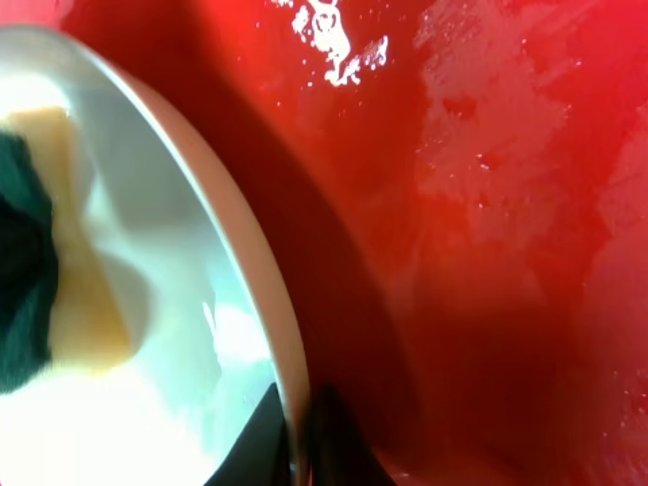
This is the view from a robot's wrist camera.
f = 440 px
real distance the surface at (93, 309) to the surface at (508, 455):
5 inches
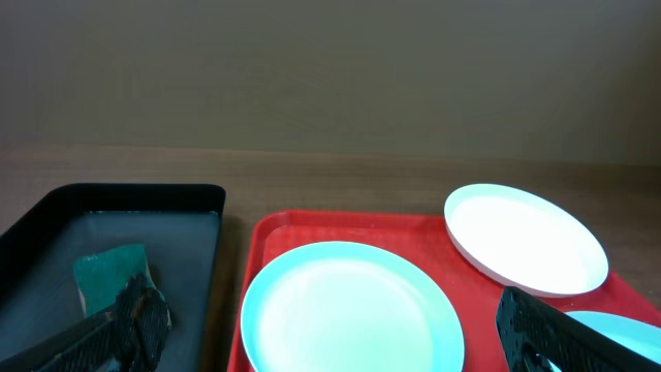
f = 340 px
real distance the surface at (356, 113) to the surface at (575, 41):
16 inches
